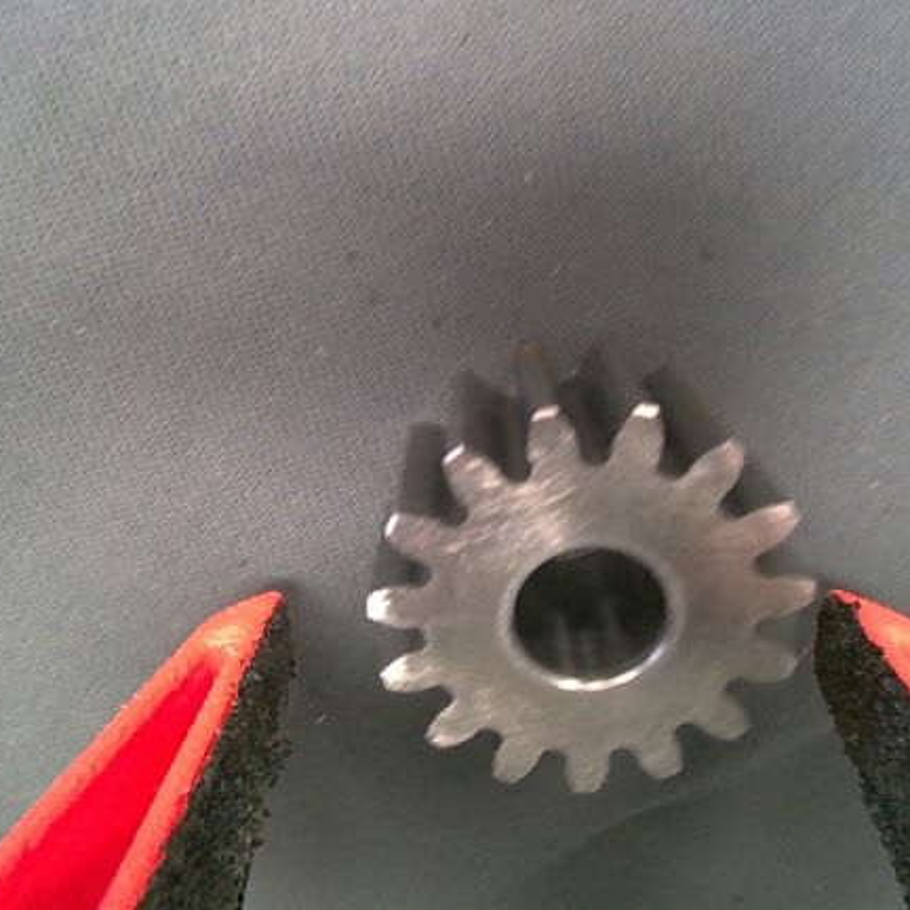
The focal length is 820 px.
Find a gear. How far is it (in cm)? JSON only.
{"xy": [592, 599], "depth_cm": 8.9}
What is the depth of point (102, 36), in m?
0.080
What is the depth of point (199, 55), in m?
0.081
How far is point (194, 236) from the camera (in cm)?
8.6
